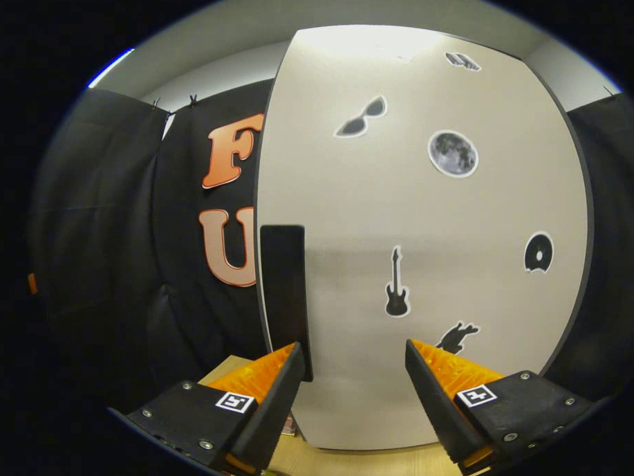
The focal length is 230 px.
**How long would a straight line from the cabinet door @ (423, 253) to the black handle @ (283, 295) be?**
134 millimetres.

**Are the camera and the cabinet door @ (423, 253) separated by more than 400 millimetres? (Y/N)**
N.

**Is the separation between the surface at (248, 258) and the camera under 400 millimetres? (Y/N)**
N.

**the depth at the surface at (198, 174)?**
849 millimetres.

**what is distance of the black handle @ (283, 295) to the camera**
186 millimetres.

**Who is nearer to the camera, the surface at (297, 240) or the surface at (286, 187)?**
The surface at (297, 240).

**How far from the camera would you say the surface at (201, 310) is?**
954 millimetres.

